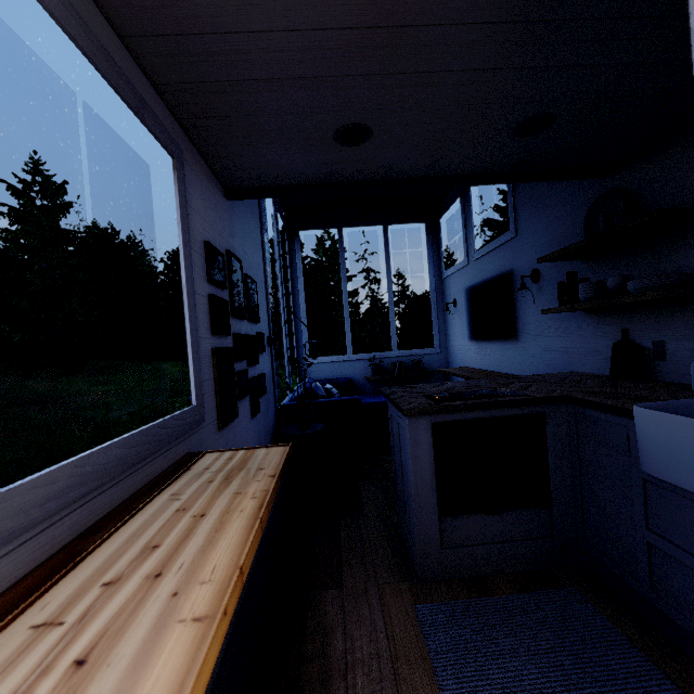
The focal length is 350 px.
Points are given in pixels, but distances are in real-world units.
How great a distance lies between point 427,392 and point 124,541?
6.91 ft

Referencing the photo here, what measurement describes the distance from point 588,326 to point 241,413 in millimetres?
2845

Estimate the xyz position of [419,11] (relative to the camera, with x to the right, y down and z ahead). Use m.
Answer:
(0.25, -1.16, 1.20)

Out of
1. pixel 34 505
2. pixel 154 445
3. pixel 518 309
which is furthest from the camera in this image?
pixel 518 309

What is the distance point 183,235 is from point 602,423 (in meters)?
2.32

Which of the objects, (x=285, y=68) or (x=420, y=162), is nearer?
(x=285, y=68)

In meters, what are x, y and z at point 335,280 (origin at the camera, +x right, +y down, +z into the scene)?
(-2.23, -13.03, 67.81)

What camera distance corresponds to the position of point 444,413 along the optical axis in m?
2.07

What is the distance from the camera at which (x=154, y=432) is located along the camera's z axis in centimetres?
120

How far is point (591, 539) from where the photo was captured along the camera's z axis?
6.58ft

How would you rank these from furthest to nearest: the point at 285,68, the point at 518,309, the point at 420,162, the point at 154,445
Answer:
the point at 518,309
the point at 420,162
the point at 285,68
the point at 154,445

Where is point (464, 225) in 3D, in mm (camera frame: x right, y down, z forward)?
(1755, -1820, 5176)

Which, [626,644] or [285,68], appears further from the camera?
[626,644]

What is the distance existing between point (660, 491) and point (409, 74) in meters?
2.13

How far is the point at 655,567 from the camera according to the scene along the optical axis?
5.25ft

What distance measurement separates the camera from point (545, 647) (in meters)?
1.58

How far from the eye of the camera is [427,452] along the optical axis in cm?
207

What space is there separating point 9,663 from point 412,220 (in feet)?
22.0

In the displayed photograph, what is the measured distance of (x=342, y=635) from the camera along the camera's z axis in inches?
68.6

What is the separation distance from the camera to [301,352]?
6.32m

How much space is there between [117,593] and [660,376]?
299 centimetres

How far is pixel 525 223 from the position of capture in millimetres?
3658

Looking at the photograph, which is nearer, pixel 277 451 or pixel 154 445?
pixel 154 445
